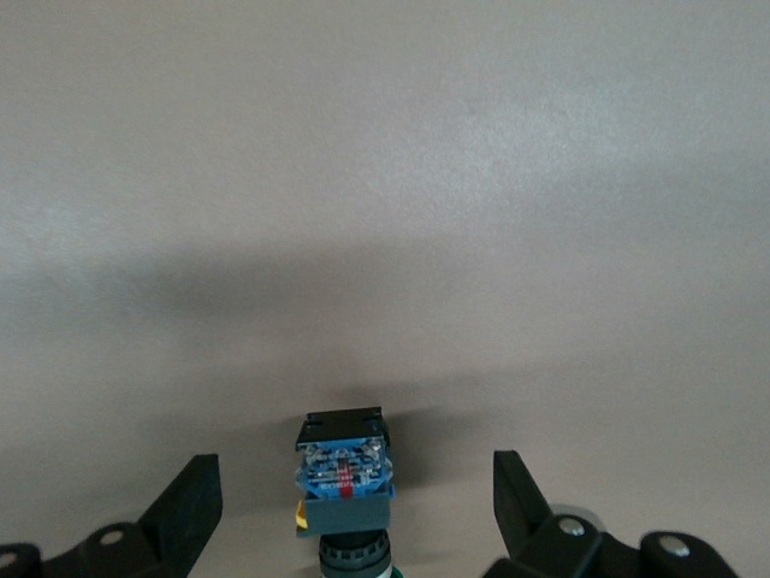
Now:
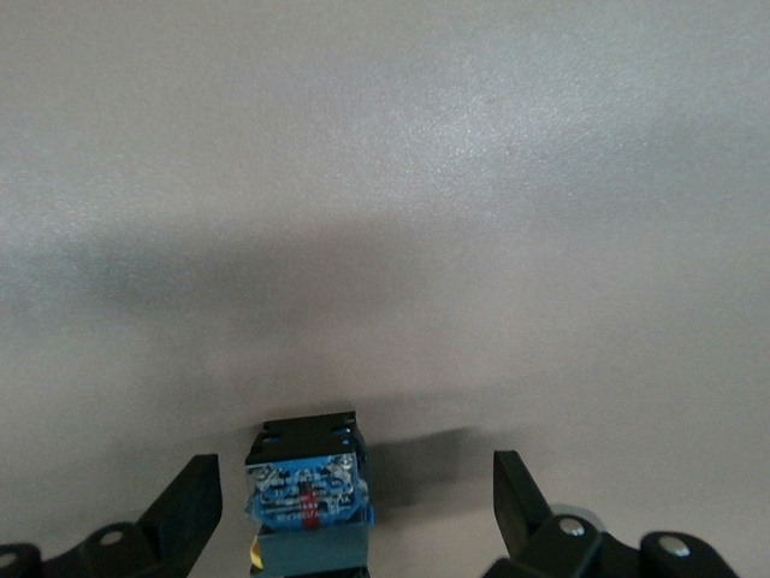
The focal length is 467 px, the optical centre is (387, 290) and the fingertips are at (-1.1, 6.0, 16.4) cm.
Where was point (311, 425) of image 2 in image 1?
[346, 416]
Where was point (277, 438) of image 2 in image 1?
[319, 425]
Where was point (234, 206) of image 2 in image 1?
[261, 230]
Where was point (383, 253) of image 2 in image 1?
[399, 268]
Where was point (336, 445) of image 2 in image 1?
[368, 431]
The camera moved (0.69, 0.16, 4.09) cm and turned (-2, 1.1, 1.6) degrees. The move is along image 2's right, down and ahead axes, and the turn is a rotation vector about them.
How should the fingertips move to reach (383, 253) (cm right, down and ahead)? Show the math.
Match in image 1: (399, 268)
Lens distortion: small
With the camera's turn undone = (399, 268) rotated by (2, -1.1, -1.6) degrees = (389, 251)
Shift in x = 389 − 383 = 6 px, too small to triangulate
Depth ≈ 15.0 cm
Right of the camera = (x − centre x) × depth / focal length = (383 − 387) × 15.0 / 467 = -0.1 cm
Down from the camera = (y − centre y) × depth / focal length = (253 − 290) × 15.0 / 467 = -1.2 cm
From the fingertips = (right, down, depth) − fingertips = (-0.1, -1.2, 15.0) − (-1.1, 6.0, 16.4) = (1.0, -7.2, -1.4) cm
Between the fingers? no
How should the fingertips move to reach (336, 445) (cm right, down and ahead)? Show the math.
Match in image 1: (368, 431)
Lens distortion: small
With the camera's turn undone = (368, 431) rotated by (2, -1.1, -1.6) degrees = (363, 414)
Shift in y = 414 − 445 = -31 px
Pixels from centre = 414 − 290 = 124 px
Depth = (focal length × move down − pixels from centre × move ahead) / shift = (467 × 0.16 − 124 × 4.09) / (-31) = (74.72 − 507.16) / (-31) = -432.44 / (-31) = 13.9 cm
Right of the camera = (x − centre x) × depth / focal length = (336 − 387) × 13.9 / 467 = -1.5 cm
Down from the camera = (y − centre y) × depth / focal length = (445 − 290) × 13.9 / 467 = 4.6 cm
From the fingertips = (right, down, depth) − fingertips = (-1.5, 4.6, 13.9) − (-1.1, 6.0, 16.4) = (-0.4, -1.4, -2.5) cm
Between the fingers? maybe
